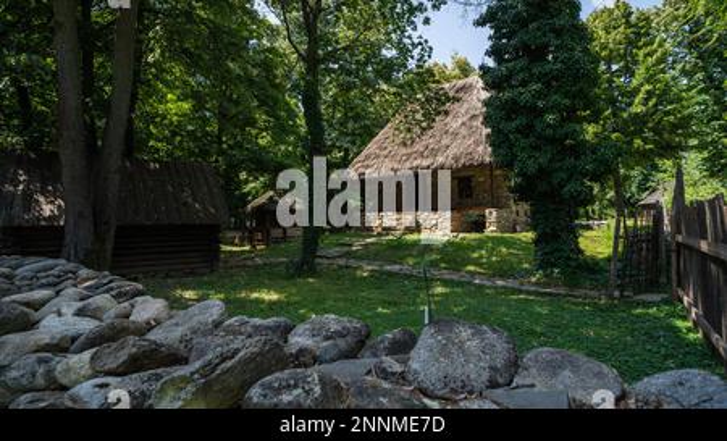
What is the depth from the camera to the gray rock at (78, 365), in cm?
310.4
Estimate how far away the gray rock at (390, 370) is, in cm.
286.5
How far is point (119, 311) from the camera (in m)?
4.658
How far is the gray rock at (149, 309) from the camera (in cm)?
447.7
